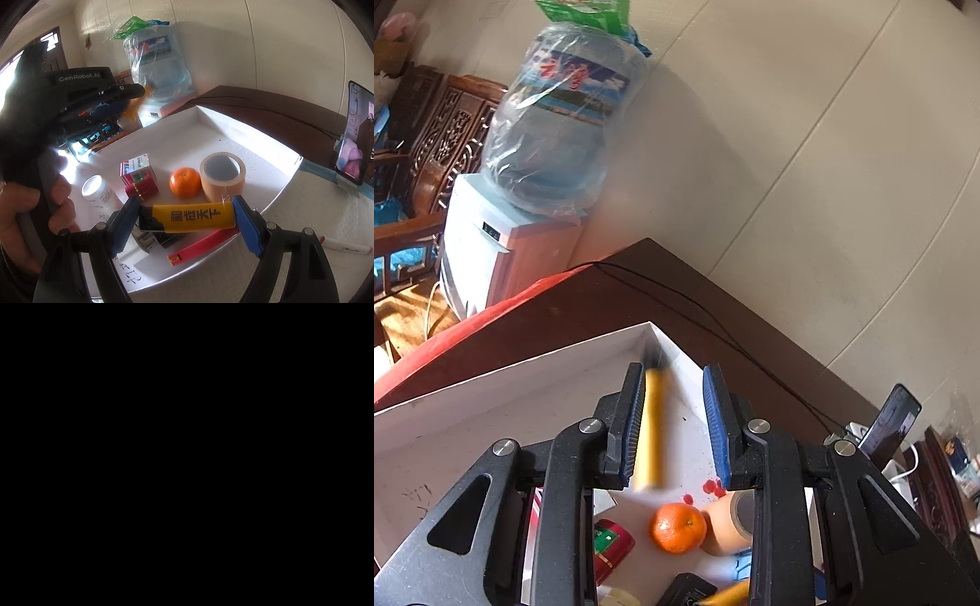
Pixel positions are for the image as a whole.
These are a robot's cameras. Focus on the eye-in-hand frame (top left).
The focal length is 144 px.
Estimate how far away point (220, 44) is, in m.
0.478
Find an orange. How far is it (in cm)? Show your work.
Pixel: (185, 183)
Opposite edges: (185, 167), (185, 198)
Span in pixels = 198 − 167 = 31 px
Real span ≈ 3.8 cm
Distance from the camera = focal length × real span / span in pixels = 144 × 3.8 / 31 = 17.7 cm
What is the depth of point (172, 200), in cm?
17.9
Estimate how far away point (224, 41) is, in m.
0.452
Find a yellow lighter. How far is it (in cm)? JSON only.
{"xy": [194, 217], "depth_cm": 10.3}
